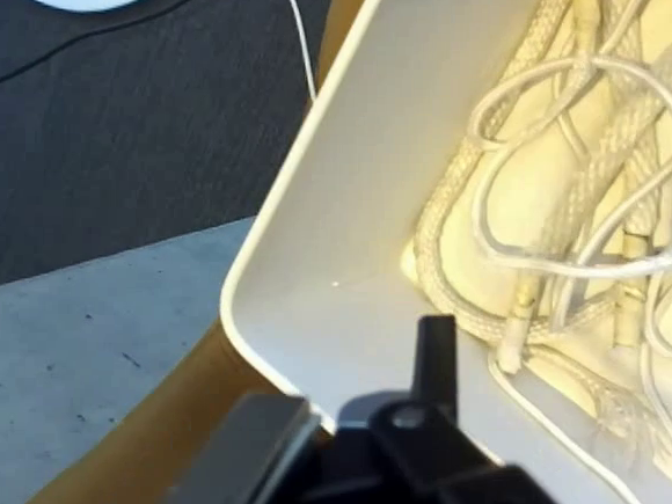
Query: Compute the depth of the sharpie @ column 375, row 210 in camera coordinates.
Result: not visible
